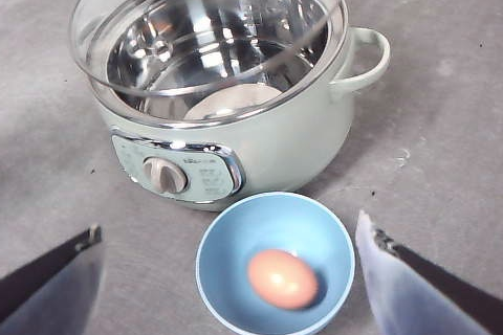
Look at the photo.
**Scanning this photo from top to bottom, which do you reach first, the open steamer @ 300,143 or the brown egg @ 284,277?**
the open steamer

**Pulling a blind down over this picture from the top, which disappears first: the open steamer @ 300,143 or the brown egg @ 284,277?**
the open steamer

